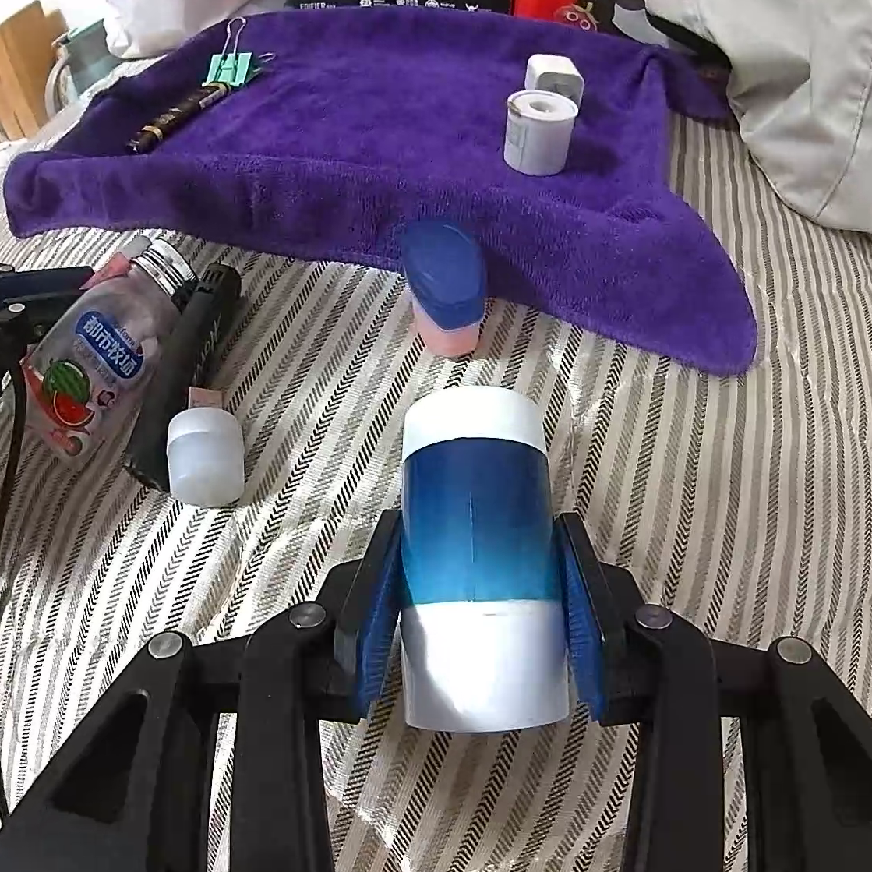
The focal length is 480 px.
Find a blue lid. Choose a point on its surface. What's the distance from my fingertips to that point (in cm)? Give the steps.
Where the fingertips would meet: at (483, 533), depth ≈ 12.9 cm
Blue lid: at (442, 260), depth ≈ 12.9 cm
Forward = object depth - fingertip depth = 12.9 - 12.9 = 0.0 cm
Right of the fingertips ≈ -1.2 cm
Down from the fingertips ≈ -7.6 cm
Straight-line distance = sqrt(forward^2 + right^2 + down^2) = sqrt(0.0^2 + (-1.2)^2 + (-7.6)^2) = 7.7 cm
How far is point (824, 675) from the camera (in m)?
0.05
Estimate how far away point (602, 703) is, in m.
0.06
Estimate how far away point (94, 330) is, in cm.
11.7
